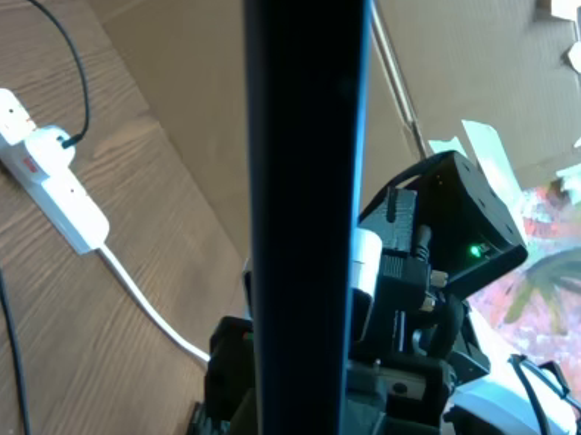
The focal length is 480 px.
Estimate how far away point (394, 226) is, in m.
0.173
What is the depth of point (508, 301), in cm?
109.2
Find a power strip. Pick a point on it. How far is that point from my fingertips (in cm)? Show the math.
Where the fingertips would meet: pixel (297, 410), depth ≈ 9.5 cm
Power strip: pixel (27, 145), depth ≈ 50.4 cm
Forward = object depth - fingertip depth = 50.4 - 9.5 = 40.9 cm
Right of the fingertips ≈ -29.0 cm
Down from the fingertips ≈ -13.5 cm
Straight-line distance = sqrt(forward^2 + right^2 + down^2) = sqrt(40.9^2 + (-29.0)^2 + (-13.5)^2) = 51.9 cm
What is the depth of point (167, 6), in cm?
81.3
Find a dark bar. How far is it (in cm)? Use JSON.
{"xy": [305, 12], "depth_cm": 4.2}
